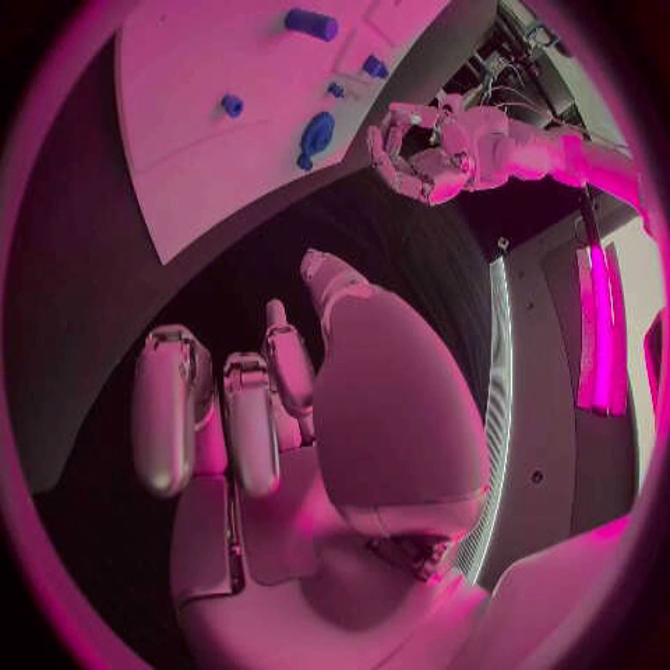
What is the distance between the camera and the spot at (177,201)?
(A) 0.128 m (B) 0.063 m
A
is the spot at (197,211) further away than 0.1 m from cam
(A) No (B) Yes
B
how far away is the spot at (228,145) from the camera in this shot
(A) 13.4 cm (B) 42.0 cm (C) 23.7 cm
A
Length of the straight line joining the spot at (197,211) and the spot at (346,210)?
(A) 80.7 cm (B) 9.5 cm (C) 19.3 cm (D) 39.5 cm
D
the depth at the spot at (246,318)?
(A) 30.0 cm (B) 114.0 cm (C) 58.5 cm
A
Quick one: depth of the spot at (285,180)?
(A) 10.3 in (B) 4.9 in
A
